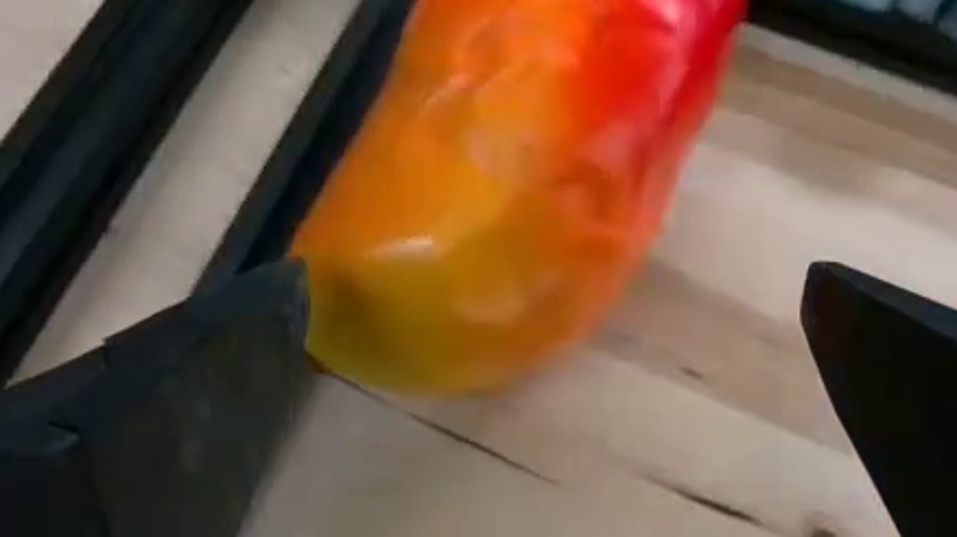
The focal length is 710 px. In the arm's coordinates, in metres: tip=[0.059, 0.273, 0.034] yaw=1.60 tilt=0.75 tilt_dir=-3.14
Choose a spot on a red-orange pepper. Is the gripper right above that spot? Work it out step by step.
Red-orange pepper: at (481, 228)
Going straight down, the gripper lands at: (563, 315)
Gap right in the picture ≈ -0.014 m
Gap up in the picture ≈ 0.011 m
Picture right, in the arm's axes = (cos(yaw), sin(yaw)) = (cos(1.60), sin(1.60)) = (-0.029, 1.000)
Picture up, in the arm's axes = (-sin(yaw), cos(yaw)) = (-1.000, -0.029)
Move = gap right × picture right + gap up × picture up = -0.014 × (-0.029, 1.000) + 0.011 × (-1.000, -0.029) = (-0.011, -0.014) m
Goal = tip + move = (0.059, 0.273) + (-0.011, -0.014) = (0.048, 0.259) m
Distance to move = √((-0.011)² + (-0.014)²) = 0.018 m
Lined up (within 0.02 m)? 0.018 < 0.02, so yes
